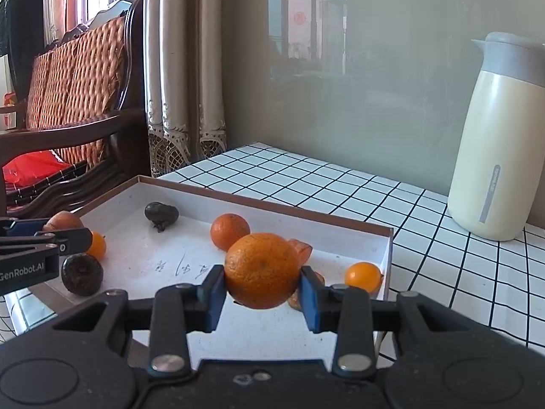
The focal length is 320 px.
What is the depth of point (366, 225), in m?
0.316
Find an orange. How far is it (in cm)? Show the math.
Location: (261, 266)
Endpoints: (224, 271), (299, 271)
Apparent size = 299 - 224 = 75 px
Physical size ≈ 3.2 cm
Depth = focal length · physical size / apparent size = 320 · 3.2 / 75 = 13.7 cm
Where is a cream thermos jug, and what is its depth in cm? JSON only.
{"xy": [502, 149], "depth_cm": 30.8}
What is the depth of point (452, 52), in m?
0.410
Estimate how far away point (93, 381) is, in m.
0.046
